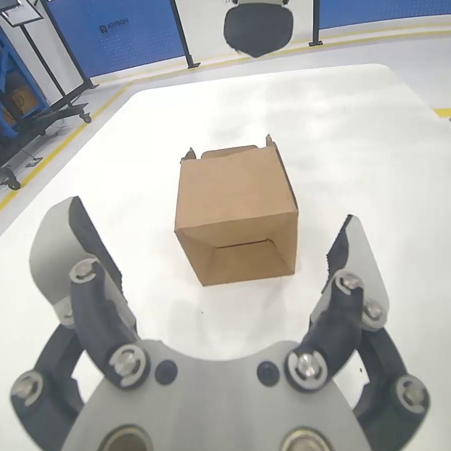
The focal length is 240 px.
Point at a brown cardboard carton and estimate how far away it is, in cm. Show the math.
Location: (237, 210)
Endpoints: (175, 219), (296, 202)
Span in the image = √((296 − 175)² + (219 − 202)²) = 122 px
Physical span ≈ 8.2 cm
Depth = focal length × physical span ÷ span in the image = 240 × 8.2 ÷ 122 = 16.1 cm
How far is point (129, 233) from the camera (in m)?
0.272
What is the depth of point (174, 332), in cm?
18.5
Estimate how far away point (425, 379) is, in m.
0.136
